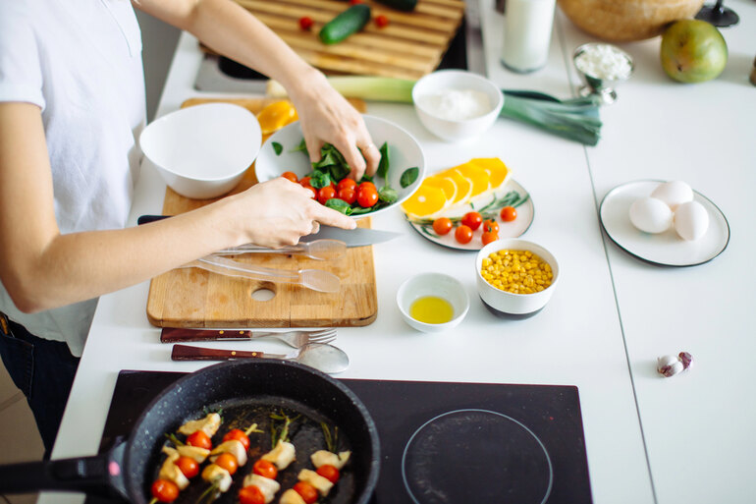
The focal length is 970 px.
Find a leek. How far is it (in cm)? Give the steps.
Pixel: (514, 105)
Edge pixels: (270, 82), (600, 120)
Apparent size = √((600 - 270)² + (120 - 82)²) = 332 px
True size ≈ 48.1 cm
Depth = focal length × true size / apparent size = 970 × 48.1 / 332 = 140.5 cm
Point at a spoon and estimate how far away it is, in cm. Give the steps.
Pixel: (298, 355)
Edge pixels: (171, 351), (348, 359)
Apparent size = √((348 - 171)² + (359 - 351)²) = 177 px
True size ≈ 20.2 cm
Depth = focal length × true size / apparent size = 970 × 20.2 / 177 = 110.7 cm
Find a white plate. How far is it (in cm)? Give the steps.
Pixel: (378, 133)
Edge pixels: (260, 154), (423, 158)
Apparent size = √((423 - 260)² + (158 - 154)²) = 163 px
True size ≈ 22.1 cm
Depth = focal length × true size / apparent size = 970 × 22.1 / 163 = 131.5 cm
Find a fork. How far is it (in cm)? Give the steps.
Pixel: (246, 335)
Edge pixels: (160, 333), (335, 337)
Apparent size = √((335 - 160)² + (337 - 333)²) = 175 px
True size ≈ 20.4 cm
Depth = focal length × true size / apparent size = 970 × 20.4 / 175 = 113.1 cm
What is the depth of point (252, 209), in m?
1.094
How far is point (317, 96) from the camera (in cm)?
127.9
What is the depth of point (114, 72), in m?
1.213
